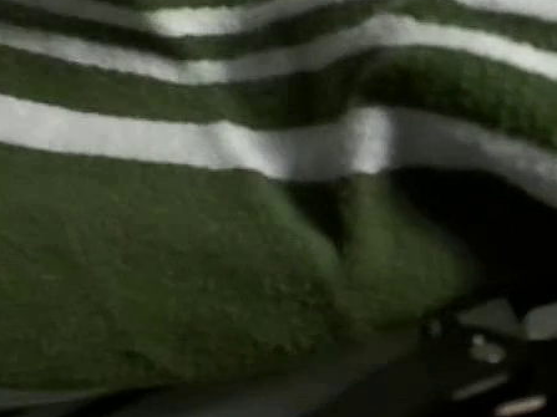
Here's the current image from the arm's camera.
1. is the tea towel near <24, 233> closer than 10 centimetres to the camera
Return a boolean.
false
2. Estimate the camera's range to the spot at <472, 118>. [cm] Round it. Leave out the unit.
15
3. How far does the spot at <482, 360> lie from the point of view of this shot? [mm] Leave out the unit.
115
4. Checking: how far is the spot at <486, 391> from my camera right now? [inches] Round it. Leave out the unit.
4
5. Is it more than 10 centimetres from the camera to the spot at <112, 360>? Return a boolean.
true
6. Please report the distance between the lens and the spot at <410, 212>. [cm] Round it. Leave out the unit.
16
